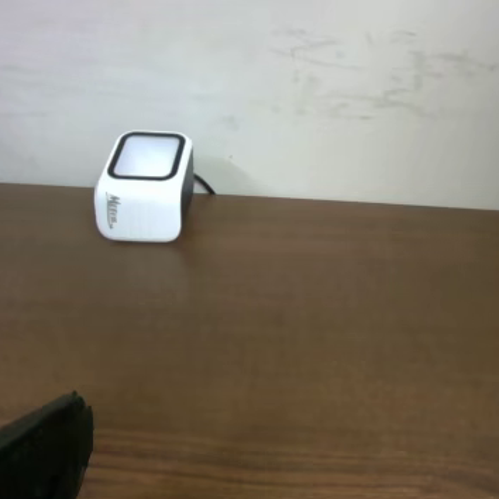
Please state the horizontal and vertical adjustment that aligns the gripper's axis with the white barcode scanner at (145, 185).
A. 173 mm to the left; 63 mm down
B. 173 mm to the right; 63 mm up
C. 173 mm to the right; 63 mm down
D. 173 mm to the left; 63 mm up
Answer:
A
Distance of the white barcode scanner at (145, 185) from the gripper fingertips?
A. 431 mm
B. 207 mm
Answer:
A
